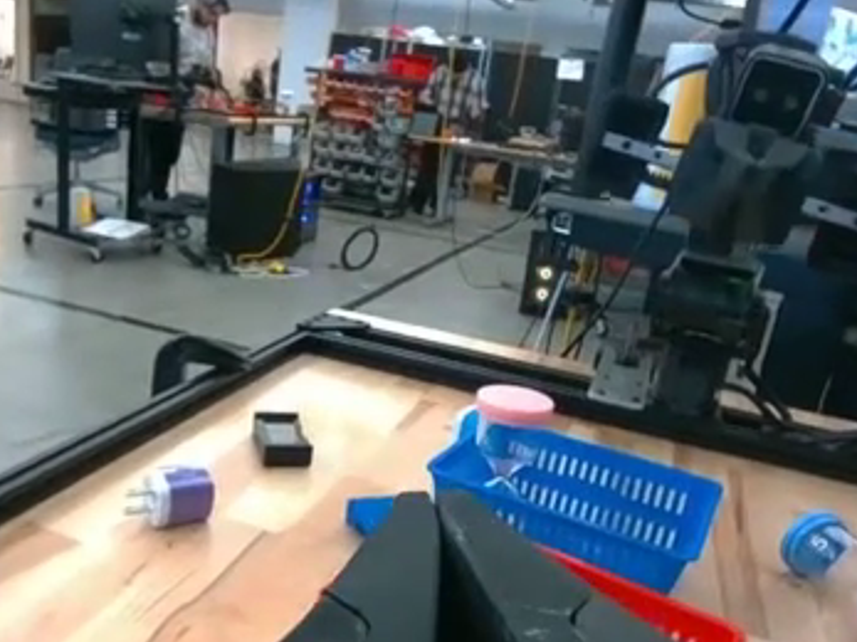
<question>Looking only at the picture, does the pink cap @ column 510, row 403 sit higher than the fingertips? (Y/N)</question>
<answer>Y.</answer>
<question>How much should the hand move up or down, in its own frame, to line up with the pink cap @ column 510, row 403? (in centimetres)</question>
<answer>11.0 centimetres down.</answer>
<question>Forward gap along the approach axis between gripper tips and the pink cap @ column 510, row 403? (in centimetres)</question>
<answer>Roughly 32.4 centimetres.</answer>
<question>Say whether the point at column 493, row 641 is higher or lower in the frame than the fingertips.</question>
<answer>Lower.</answer>
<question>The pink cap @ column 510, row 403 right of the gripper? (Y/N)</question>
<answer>Y</answer>
